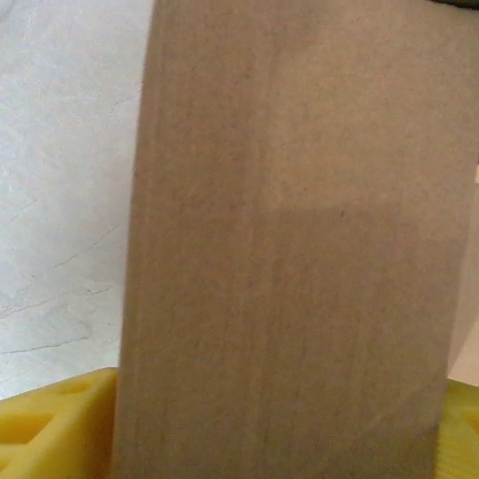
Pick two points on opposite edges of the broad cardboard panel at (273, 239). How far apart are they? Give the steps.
Actual span ≈ 5.1 cm
Opposite edges: (130, 229), (464, 254)
Span in pixels = √((464 − 130)² + (254 − 229)²) = 335 px
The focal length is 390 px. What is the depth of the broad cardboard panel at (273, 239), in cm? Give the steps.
Distance from the camera = focal length × actual span / span in pixels = 390 × 5.1 / 335 = 5.9 cm
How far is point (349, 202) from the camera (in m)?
0.059
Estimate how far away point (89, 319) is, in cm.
21.2
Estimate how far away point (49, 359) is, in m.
0.208
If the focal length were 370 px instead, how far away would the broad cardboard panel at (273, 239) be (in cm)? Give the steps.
Distance from the camera = focal length × actual span / span in pixels = 370 × 5.1 / 335 = 5.6 cm
